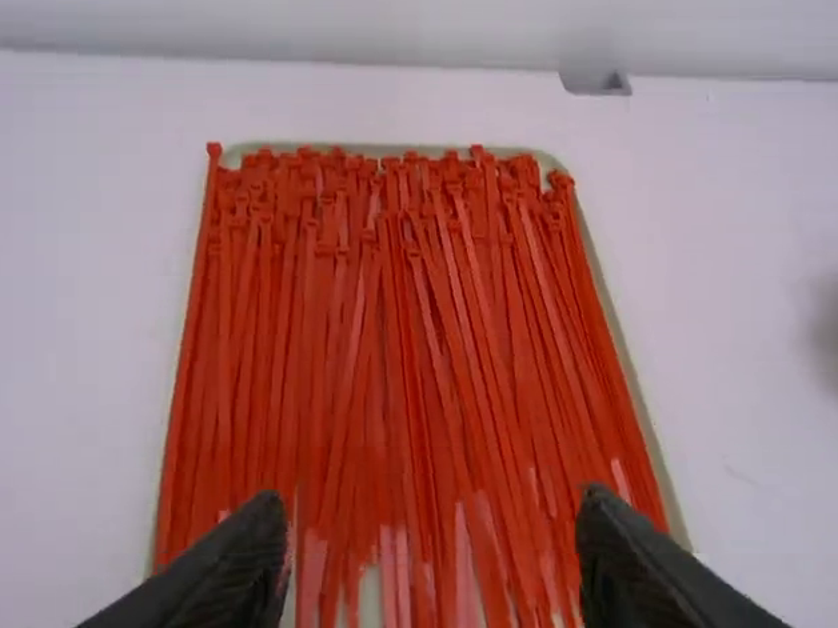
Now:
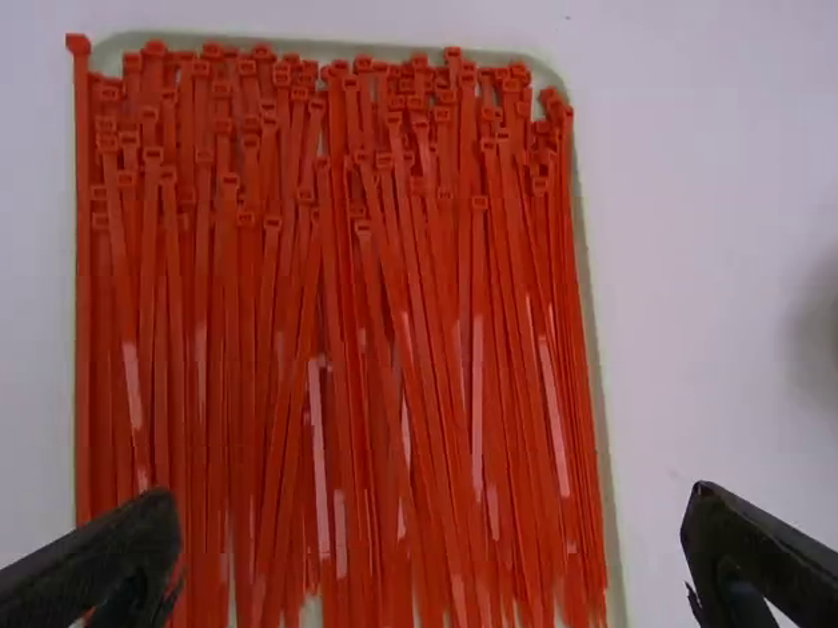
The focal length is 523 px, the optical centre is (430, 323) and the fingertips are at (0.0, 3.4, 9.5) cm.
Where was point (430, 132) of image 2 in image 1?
[463, 193]
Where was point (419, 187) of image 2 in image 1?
[457, 226]
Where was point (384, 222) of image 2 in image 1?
[431, 253]
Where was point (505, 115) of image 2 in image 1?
[520, 183]
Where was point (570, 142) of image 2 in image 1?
[575, 201]
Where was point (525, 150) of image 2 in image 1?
[539, 204]
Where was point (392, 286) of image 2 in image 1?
[441, 297]
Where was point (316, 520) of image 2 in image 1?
[379, 500]
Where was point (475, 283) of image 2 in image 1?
[510, 298]
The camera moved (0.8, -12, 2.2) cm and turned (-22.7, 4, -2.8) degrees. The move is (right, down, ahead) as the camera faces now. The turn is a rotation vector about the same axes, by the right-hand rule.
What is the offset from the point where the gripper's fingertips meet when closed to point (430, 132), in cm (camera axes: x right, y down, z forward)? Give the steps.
In image 1: (463, 193)
Lens distortion: small
Without the rotation = (463, 193) rotated by (22.7, -4, 2.8) degrees = (442, -64)
Parallax in y = -64 - 132 = -196 px
Pixels from centre = -64 - 323 = -387 px
Depth = (focal length * move down - pixels from centre * move ahead) / parallax = (523 * (-12) - (-387) * 2.2) / (-196) = (-6276 - (-851.4)) / (-196) = -5424.6 / (-196) = 27.7 cm
Right of the camera = (x - centre x) * depth / focal length = (430 - 430) * 27.7 / 523 = 0.0 cm
Down from the camera = (y - centre y) * depth / focal length = (132 - 323) * 27.7 / 523 = -10.1 cm
From the fingertips = (right, down, depth) - fingertips = (0.0, -10.1, 27.7) - (0.0, 3.4, 9.5) = (0.0, -13.5, 18.2) cm
Is that point where the fingertips would close? no
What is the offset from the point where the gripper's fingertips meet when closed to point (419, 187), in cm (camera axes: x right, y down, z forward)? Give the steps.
In image 1: (457, 226)
Lens distortion: small
Without the rotation = (457, 226) rotated by (22.7, -4, 2.8) degrees = (433, -18)
Parallax in y = -18 - 187 = -205 px
Pixels from centre = -18 - 323 = -341 px
Depth = (focal length * move down - pixels from centre * move ahead) / parallax = (523 * (-12) - (-341) * 2.2) / (-205) = (-6276 - (-750.2)) / (-205) = -5525.8 / (-205) = 27.0 cm
Right of the camera = (x - centre x) * depth / focal length = (419 - 430) * 27.0 / 523 = -0.6 cm
Down from the camera = (y - centre y) * depth / focal length = (187 - 323) * 27.0 / 523 = -7.0 cm
From the fingertips = (right, down, depth) - fingertips = (-0.6, -7.0, 27.0) - (0.0, 3.4, 9.5) = (-0.6, -10.4, 17.5) cm
Is that point where the fingertips would close? no
